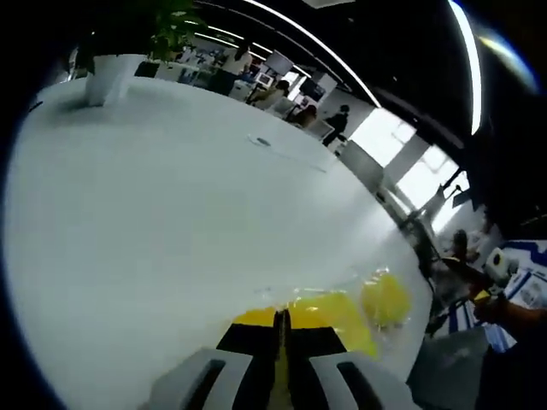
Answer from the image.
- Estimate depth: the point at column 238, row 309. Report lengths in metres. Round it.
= 0.13
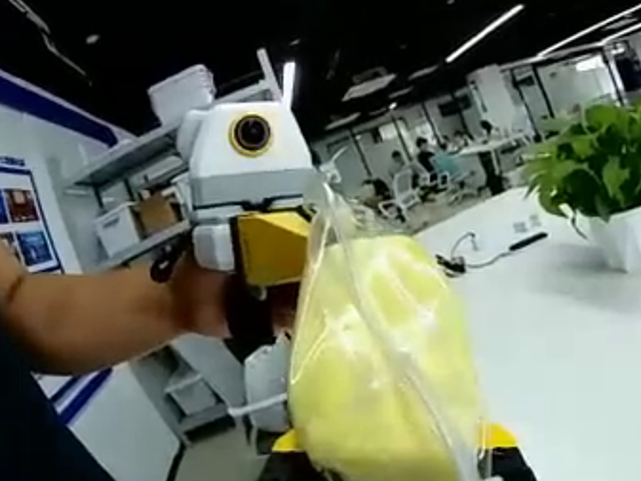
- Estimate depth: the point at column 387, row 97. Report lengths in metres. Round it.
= 5.63
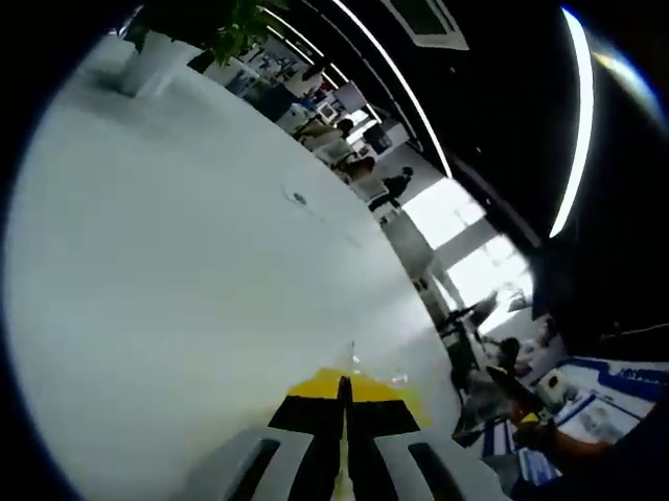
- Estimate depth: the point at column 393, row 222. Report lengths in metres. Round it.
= 1.57
